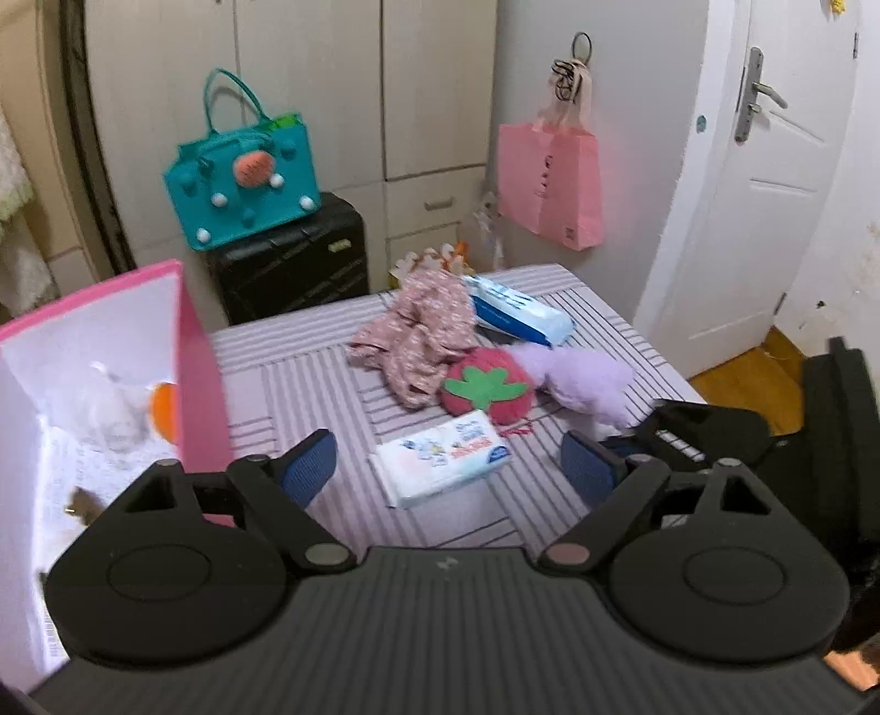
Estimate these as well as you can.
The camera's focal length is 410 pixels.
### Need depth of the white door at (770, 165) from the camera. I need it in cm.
Approximately 71.5 centimetres

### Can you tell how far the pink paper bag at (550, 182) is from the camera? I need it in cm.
Approximately 89.2 centimetres

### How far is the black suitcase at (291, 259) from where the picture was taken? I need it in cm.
Approximately 81.6 centimetres

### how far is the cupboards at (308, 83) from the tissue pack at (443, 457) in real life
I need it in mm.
Approximately 924 millimetres

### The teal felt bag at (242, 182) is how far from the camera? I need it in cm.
Approximately 66.7 centimetres

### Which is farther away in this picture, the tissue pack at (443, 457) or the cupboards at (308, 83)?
The cupboards

